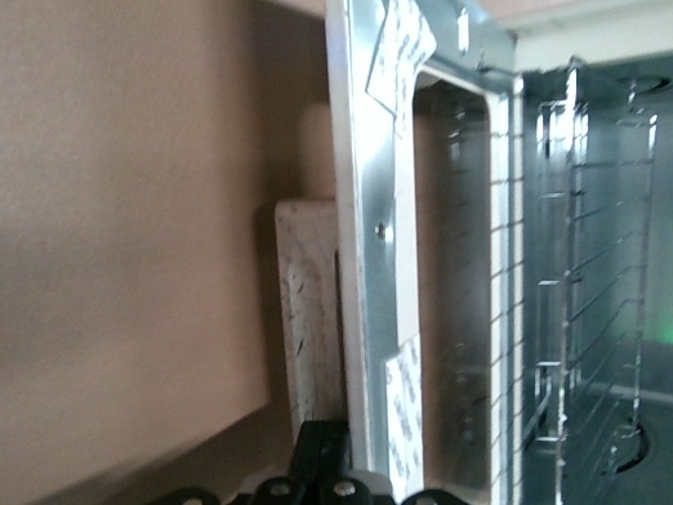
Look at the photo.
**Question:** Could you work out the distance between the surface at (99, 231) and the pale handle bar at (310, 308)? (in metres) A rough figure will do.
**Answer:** about 0.06 metres

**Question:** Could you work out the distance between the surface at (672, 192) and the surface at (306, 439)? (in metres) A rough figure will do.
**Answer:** about 0.42 metres

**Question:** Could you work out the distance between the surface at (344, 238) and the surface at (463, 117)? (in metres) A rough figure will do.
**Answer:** about 0.13 metres

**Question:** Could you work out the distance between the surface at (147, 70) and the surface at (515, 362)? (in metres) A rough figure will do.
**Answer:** about 0.24 metres

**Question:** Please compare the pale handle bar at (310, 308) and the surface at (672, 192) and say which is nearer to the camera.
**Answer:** the pale handle bar at (310, 308)

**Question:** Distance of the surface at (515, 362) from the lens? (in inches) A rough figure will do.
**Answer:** about 11 inches

